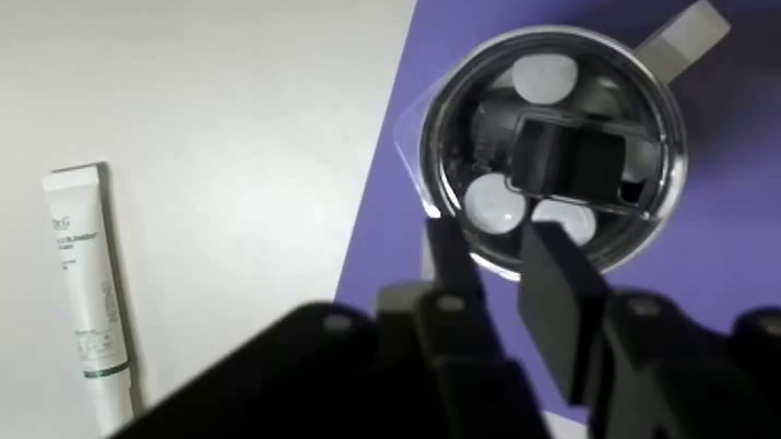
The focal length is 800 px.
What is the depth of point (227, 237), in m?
0.41
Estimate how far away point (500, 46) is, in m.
0.26
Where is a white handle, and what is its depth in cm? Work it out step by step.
Position in the image: (696, 28)
Edge pixels: (648, 68), (717, 13)
Size in the image = sqrt((717 - 648)^2 + (68 - 13)^2) = 88 px
True size: about 3.0 cm
Depth = focal length * true size / size in the image = 800 * 3.0 / 88 = 27.3 cm
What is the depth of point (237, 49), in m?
0.39
